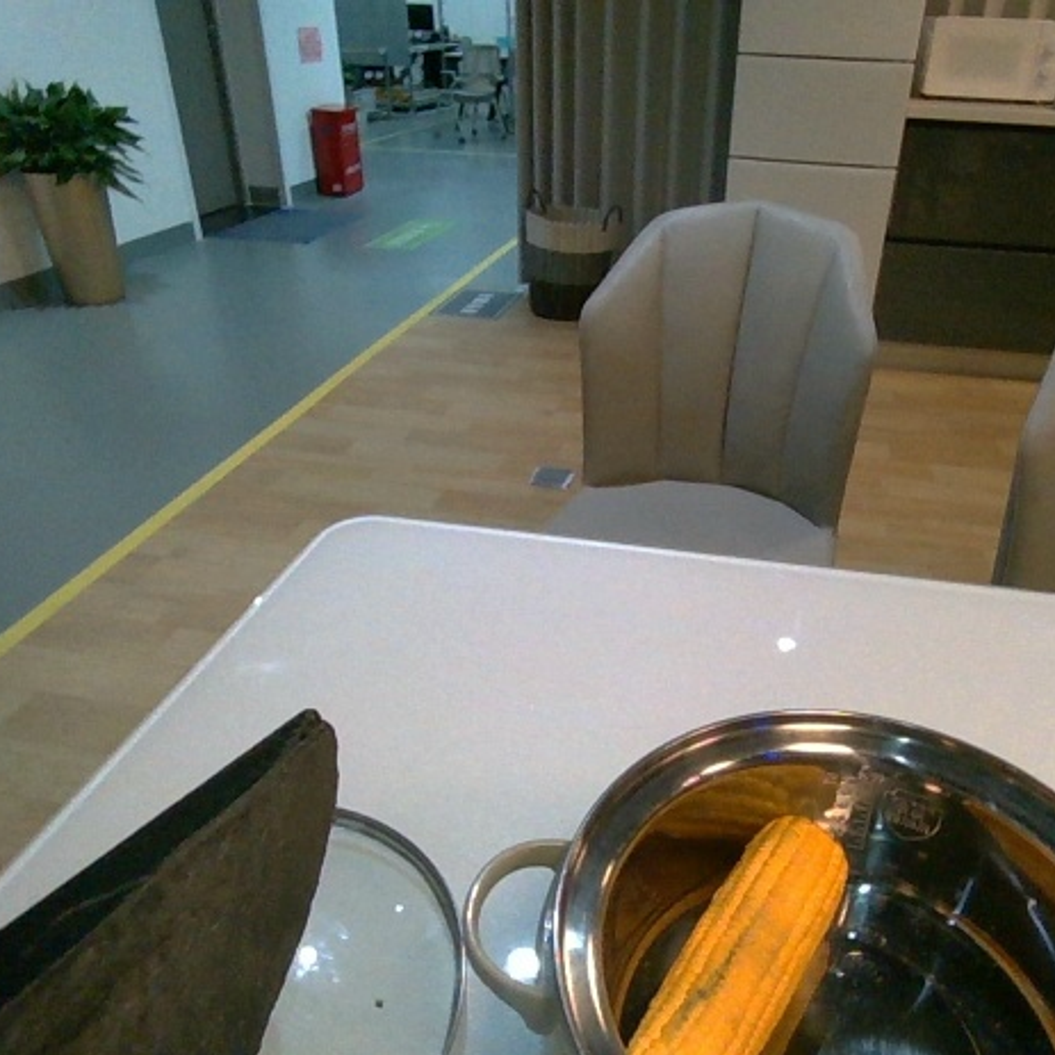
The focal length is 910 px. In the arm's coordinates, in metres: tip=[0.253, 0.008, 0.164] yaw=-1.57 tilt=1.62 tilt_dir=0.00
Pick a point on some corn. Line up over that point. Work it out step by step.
Corn: pixel (746, 953)
Going straight down, the gripper lands: below the image
Error right in the image ≈ 0.048 m
Error up in the image ≈ 0.174 m
Image right, in the arm's axes = (cos(yaw), sin(yaw)) = (cos(-1.57), sin(-1.57)) = (0.001, -1.000)
Image up, in the arm's axes = (-sin(yaw), cos(yaw)) = (1.000, 0.001)
Move = error right * image right + error up * image up = 0.048 * (0.001, -1.000) + 0.174 * (1.000, 0.001) = (0.174, -0.048) m
New position = tip + move = (0.253, 0.008) + (0.174, -0.048) = (0.427, -0.040) m
Distance to move = sqrt(0.174^2 + (-0.048)^2) = 0.180 m
Lined up before moving (within 0.02 m)? 0.180 >= 0.02, so no
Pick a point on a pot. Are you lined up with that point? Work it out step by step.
Pot: pixel (593, 876)
Going straight down, the gripper lands: below the image
Error right in the image ≈ -0.014 m
Error up in the image ≈ 0.178 m
Image right, in the arm's axes = (cos(yaw), sin(yaw)) = (cos(-1.57), sin(-1.57)) = (0.001, -1.000)
Image up, in the arm's axes = (-sin(yaw), cos(yaw)) = (1.000, 0.001)
Move = error right * image right + error up * image up = -0.014 * (0.001, -1.000) + 0.178 * (1.000, 0.001) = (0.178, 0.014) m
New position = tip + move = (0.253, 0.008) + (0.178, 0.014) = (0.431, 0.022) m
Distance to move = sqrt(0.178^2 + 0.014^2) = 0.179 m
Lined up (within 0.02 m)? 0.179 >= 0.02, so no
